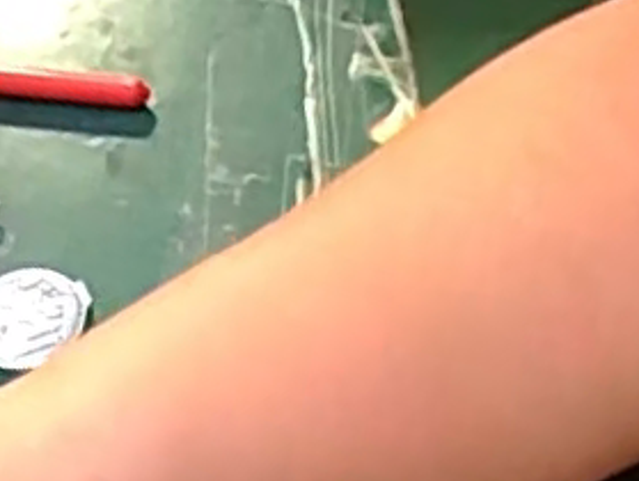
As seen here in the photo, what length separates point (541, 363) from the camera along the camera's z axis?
26.4 cm

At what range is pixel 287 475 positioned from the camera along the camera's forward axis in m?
0.24

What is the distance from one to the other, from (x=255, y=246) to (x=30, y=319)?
0.09 metres

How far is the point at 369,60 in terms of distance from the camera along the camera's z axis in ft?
1.28

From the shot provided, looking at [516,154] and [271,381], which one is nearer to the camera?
[271,381]

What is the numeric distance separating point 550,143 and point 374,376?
6.6cm

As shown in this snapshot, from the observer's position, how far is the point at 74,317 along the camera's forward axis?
0.33 meters

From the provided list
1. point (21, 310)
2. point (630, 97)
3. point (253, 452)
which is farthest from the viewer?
point (21, 310)

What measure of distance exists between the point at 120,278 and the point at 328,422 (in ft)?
0.36

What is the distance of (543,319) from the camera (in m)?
0.26

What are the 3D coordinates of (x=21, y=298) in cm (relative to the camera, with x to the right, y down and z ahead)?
(-7.4, 1.5, 33.1)

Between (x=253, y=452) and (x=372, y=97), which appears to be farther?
(x=372, y=97)

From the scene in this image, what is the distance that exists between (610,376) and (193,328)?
0.09 metres

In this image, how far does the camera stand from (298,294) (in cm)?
25.2

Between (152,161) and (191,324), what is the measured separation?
0.419ft

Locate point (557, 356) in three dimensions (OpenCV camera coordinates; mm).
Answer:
(45, 22, 265)

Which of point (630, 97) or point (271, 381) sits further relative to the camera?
point (630, 97)

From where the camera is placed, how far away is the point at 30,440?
0.22 metres

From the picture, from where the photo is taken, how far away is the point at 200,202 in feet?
1.17

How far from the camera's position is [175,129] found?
0.37 m

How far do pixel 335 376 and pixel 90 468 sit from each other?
4.9 cm

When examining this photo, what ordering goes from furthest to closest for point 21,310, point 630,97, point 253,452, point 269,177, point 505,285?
point 269,177
point 21,310
point 630,97
point 505,285
point 253,452

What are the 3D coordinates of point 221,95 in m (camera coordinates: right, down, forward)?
(-0.028, -0.042, 0.383)
